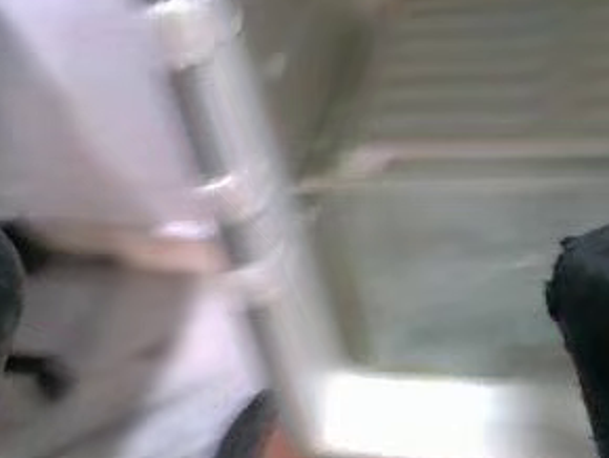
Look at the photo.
[request] So how far away from us is the point at (253, 328) in this picture (inches)? Spell it out.
[reply] twenty-four inches
[request] So how far away from us is the point at (582, 349) in this picture (inches)? Spell it out.
[reply] four inches
[request] So how far away from us is the point at (349, 419) in this picture (inches)? Spell it out.
[reply] twenty-nine inches
[request] So how far away from us is the point at (292, 309) in this picture (inches)? Spell it out.
[reply] twenty-five inches
[request] So how far away from us is the point at (242, 5) in this picture (inches)? Spell it out.
[reply] twenty inches
[request] So how far away from us is the point at (324, 230) in this picture (inches)? Spell it out.
[reply] twenty-five inches
